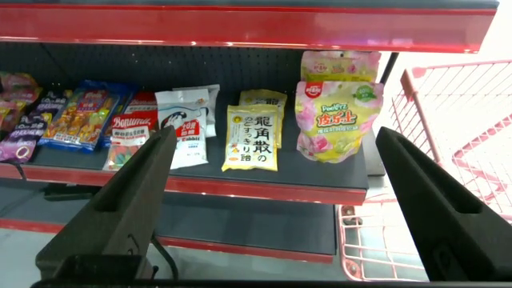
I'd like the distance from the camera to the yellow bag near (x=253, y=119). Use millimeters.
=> Somewhere near 681 mm.
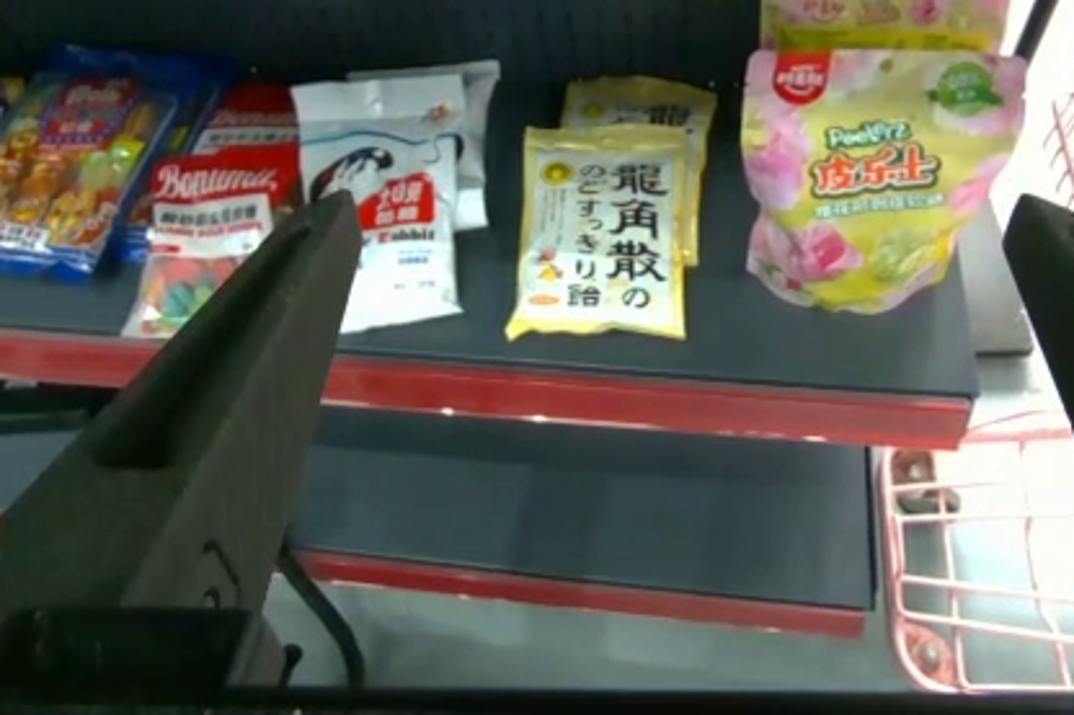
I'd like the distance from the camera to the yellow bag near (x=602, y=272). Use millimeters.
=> Somewhere near 639 mm.
